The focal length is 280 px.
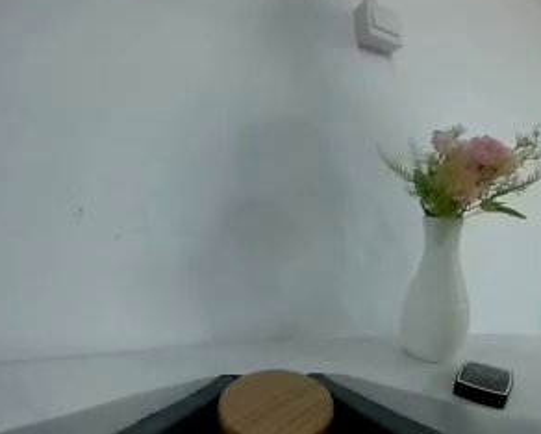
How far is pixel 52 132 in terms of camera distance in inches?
12.98

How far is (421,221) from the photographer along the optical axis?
536 millimetres

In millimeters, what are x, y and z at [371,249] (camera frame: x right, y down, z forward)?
(186, 58, 496)

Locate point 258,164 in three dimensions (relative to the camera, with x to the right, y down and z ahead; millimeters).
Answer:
(-18, -82, 428)

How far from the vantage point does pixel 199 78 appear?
39.7 centimetres

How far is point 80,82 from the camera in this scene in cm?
34.0

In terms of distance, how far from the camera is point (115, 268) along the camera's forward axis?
0.36 meters

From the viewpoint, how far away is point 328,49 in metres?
0.47

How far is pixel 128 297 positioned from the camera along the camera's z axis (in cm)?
36.5

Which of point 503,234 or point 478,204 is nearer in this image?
point 478,204

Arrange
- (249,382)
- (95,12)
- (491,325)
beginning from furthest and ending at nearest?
(491,325) → (95,12) → (249,382)

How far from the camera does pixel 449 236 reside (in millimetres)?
328

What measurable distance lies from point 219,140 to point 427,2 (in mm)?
644

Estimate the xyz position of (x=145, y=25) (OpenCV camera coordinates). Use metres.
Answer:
(-0.189, -0.299, 0.367)

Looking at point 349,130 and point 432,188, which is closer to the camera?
point 432,188

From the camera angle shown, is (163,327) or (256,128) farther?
(256,128)

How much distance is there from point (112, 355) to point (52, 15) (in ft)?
1.73

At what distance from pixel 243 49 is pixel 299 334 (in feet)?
1.58

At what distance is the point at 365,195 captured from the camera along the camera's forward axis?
1.612ft

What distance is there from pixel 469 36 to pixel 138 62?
32.47 inches

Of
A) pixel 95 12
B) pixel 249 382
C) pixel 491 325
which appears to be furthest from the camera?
pixel 491 325

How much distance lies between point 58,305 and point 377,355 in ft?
1.53

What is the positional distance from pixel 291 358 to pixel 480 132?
27.69 inches
